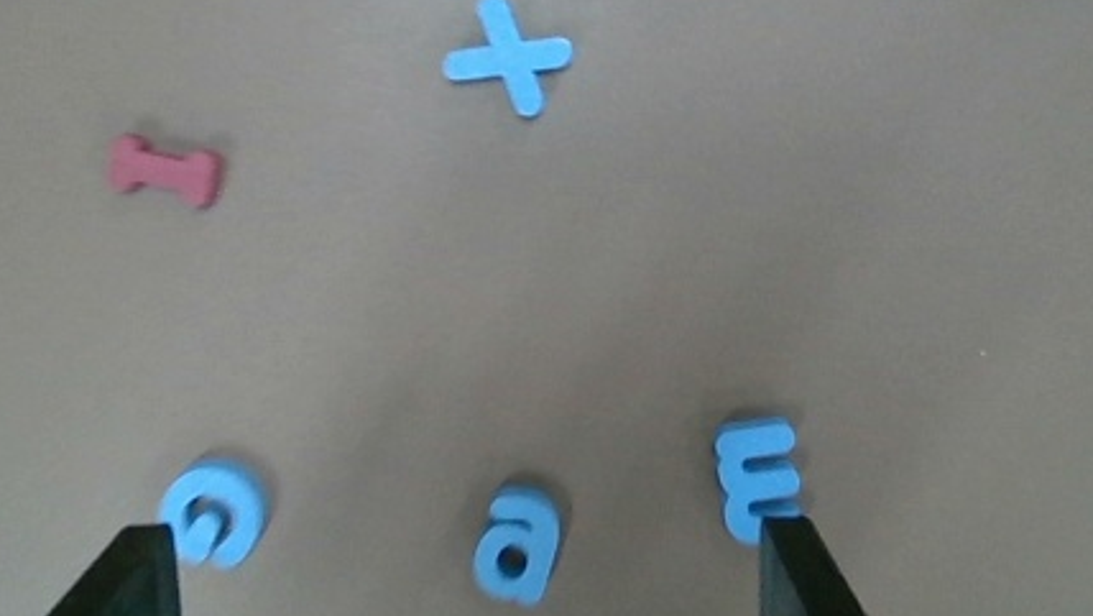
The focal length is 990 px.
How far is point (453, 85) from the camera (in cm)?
31.1
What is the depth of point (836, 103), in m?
0.310
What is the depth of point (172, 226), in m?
0.316
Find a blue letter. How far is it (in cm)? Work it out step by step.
Pixel: (517, 553)
Endpoints: (501, 598), (538, 489)
Span in pixels = sqrt((538 - 501)^2 + (598 - 489)^2) = 115 px
True span: about 3.7 cm
Distance from the camera = focal length * true span / span in pixels = 990 * 3.7 / 115 = 31.9 cm
